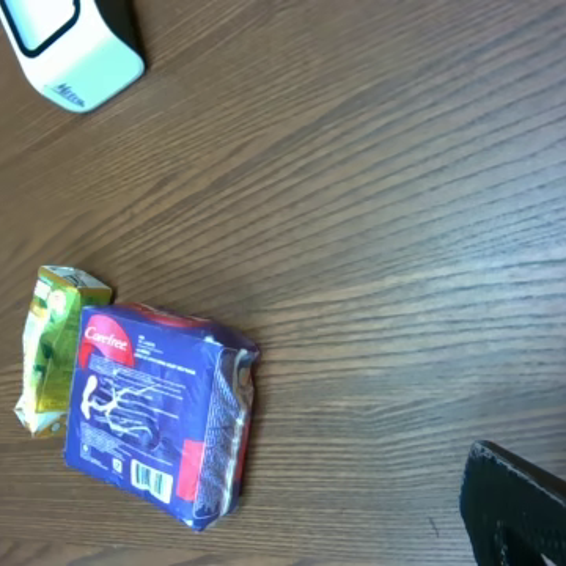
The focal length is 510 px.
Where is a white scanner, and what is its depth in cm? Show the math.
Pixel: (68, 38)
Edges: (16, 56), (145, 56)
Size in the image = 145 - 16 = 129 px
Physical size ≈ 10.6 cm
Distance = focal length · physical size / size in the image = 510 · 10.6 / 129 = 41.9 cm
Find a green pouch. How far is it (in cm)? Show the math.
Pixel: (54, 346)
Edges: (37, 435), (79, 269)
Size in the image = √((79 - 37)² + (435 - 269)²) = 171 px
Physical size ≈ 14.3 cm
Distance = focal length · physical size / size in the image = 510 · 14.3 / 171 = 42.6 cm
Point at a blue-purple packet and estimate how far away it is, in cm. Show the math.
Pixel: (154, 412)
Edges: (146, 499), (174, 315)
Size in the image = √((174 - 146)² + (499 - 315)²) = 186 px
Physical size ≈ 11.8 cm
Distance = focal length · physical size / size in the image = 510 · 11.8 / 186 = 32.4 cm
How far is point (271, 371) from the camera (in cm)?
34.5
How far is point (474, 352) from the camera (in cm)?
27.7
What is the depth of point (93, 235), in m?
0.448
